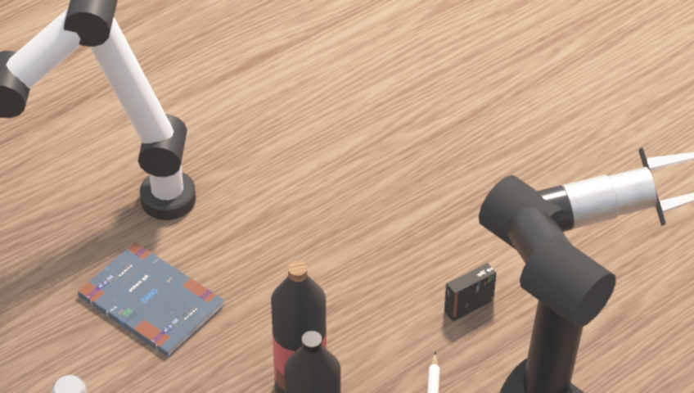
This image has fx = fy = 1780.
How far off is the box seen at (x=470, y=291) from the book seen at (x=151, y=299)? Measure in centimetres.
approx. 55 cm
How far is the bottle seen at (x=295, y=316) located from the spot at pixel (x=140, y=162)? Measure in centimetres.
approx. 52 cm
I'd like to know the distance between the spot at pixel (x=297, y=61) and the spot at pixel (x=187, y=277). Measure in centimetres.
approx. 60 cm
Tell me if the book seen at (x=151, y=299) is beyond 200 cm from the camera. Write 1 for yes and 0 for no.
1
